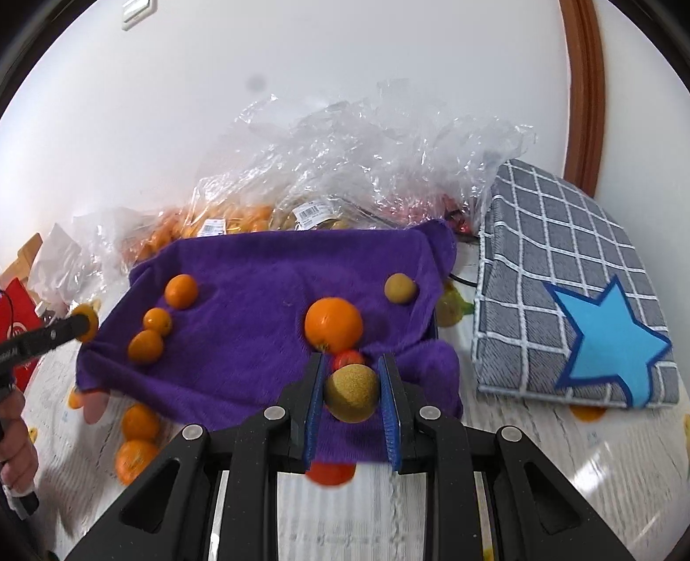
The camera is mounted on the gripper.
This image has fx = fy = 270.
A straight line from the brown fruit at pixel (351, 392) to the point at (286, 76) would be 44.7 cm long.
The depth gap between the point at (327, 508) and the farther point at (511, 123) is 14.8 cm.
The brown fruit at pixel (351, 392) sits 10.2 cm from the camera.
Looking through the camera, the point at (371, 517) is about 10.9 cm away.
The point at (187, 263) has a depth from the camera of 32.2 cm.
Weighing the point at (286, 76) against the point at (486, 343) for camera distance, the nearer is the point at (486, 343).
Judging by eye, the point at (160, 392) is 14.7 cm from the camera.
